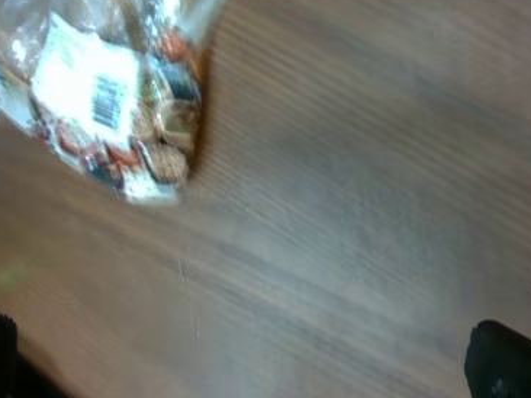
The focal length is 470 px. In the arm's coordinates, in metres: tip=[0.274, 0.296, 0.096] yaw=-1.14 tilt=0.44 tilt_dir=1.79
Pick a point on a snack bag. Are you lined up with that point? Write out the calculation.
Snack bag: at (60, 39)
Spot straight below the gripper: (355, 178)
Gap right in the image ≈ -0.118 m
Gap up in the image ≈ 0.050 m
Image right, in the arm's axes = (cos(yaw), sin(yaw)) = (cos(-1.14), sin(-1.14)) = (0.418, -0.909)
Image up, in the arm's axes = (-sin(yaw), cos(yaw)) = (0.909, 0.418)
Move = gap right × image right + gap up × image up = -0.118 × (0.418, -0.909) + 0.050 × (0.909, 0.418) = (-0.004, 0.128) m
New position = tip + move = (0.274, 0.296) + (-0.004, 0.128) = (0.270, 0.424) m
Length of the move = √((-0.004)² + 0.128²) = 0.128 m
Lined up (within 0.02 m)? 0.128 ≥ 0.02, so no
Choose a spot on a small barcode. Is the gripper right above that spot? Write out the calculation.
Small barcode: at (108, 96)
Spot straight below the gripper: (355, 178)
Gap right in the image ≈ -0.094 m
Gap up in the image ≈ 0.029 m
Image right, in the arm's axes = (cos(yaw), sin(yaw)) = (cos(-1.14), sin(-1.14)) = (0.418, -0.909)
Image up, in the arm's axes = (-sin(yaw), cos(yaw)) = (0.909, 0.418)
Move = gap right × image right + gap up × image up = -0.094 × (0.418, -0.909) + 0.029 × (0.909, 0.418) = (-0.013, 0.098) m
New position = tip + move = (0.274, 0.296) + (-0.013, 0.098) = (0.261, 0.394) m
Length of the move = √((-0.013)² + 0.098²) = 0.099 m
Lined up (within 0.02 m)? 0.099 ≥ 0.02, so no
